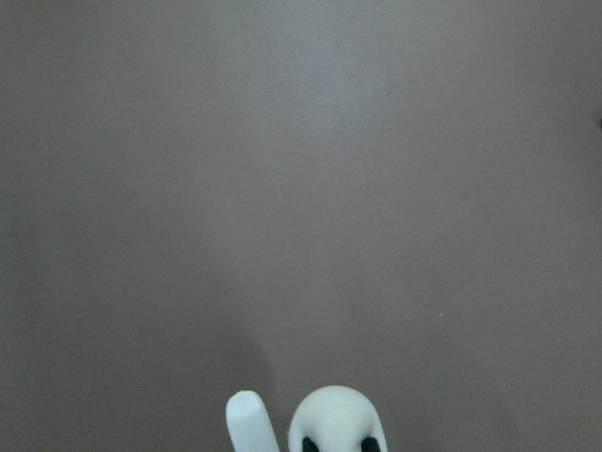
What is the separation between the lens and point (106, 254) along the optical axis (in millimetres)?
269

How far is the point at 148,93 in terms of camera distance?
0.301m

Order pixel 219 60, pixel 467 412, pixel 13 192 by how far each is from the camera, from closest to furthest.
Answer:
1. pixel 467 412
2. pixel 13 192
3. pixel 219 60

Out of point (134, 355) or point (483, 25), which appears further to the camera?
point (483, 25)

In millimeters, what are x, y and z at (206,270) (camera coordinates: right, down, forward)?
(-59, 28, 267)

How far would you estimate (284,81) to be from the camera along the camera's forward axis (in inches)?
12.06

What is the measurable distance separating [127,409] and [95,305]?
63 mm

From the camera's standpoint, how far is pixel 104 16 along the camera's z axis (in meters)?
0.318

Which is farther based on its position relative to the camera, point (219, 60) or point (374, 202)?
point (219, 60)

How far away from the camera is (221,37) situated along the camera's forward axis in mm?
316

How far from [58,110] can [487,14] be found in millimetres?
317

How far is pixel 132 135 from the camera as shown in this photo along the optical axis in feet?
0.958

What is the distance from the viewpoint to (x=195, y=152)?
290mm

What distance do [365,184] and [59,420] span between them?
22.7 cm

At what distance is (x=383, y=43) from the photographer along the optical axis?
317 mm

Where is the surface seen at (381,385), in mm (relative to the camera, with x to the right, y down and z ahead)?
(46, 93, 251)

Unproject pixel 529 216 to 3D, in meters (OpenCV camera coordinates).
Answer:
(0.147, -0.005, 0.281)

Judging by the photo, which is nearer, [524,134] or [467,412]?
[467,412]

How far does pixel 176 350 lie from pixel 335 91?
0.199 m

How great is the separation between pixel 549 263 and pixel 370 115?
0.150 m

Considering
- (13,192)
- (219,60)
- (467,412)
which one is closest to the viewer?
(467,412)

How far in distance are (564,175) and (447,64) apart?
0.365 ft

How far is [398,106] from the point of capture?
0.302 m
